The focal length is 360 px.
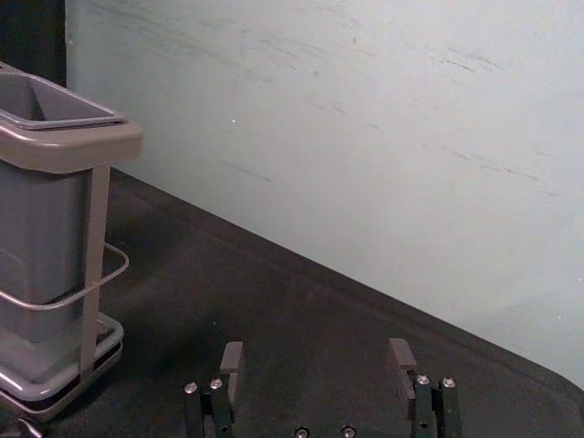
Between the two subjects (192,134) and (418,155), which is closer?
(418,155)

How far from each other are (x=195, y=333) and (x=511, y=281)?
0.612 metres

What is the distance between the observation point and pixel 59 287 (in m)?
0.180

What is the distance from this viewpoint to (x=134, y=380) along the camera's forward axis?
23.3 cm

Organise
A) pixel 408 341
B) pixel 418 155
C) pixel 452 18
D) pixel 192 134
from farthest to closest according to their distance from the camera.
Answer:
pixel 192 134 → pixel 418 155 → pixel 452 18 → pixel 408 341

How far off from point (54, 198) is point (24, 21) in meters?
0.790

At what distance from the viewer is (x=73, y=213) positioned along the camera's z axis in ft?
0.545

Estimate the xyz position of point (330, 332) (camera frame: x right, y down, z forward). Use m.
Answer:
(0.037, 0.105, 0.334)

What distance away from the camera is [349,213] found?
2.332ft

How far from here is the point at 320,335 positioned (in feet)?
1.069

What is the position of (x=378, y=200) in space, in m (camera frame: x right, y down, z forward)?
(0.165, -0.037, 0.683)

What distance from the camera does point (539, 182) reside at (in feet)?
1.931

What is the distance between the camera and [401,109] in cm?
61.6

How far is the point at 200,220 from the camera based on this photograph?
1.444 feet

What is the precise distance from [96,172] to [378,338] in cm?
28.6

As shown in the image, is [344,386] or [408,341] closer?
[344,386]

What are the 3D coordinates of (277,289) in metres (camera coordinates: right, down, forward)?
(-0.013, 0.071, 0.363)

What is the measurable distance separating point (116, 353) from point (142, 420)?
4.6 cm

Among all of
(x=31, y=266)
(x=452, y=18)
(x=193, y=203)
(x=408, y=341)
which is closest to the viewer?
(x=31, y=266)

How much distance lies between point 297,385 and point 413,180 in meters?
0.479

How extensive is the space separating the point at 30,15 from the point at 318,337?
2.711 ft

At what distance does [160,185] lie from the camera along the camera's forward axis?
82.8 centimetres

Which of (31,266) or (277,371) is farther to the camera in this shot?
(277,371)
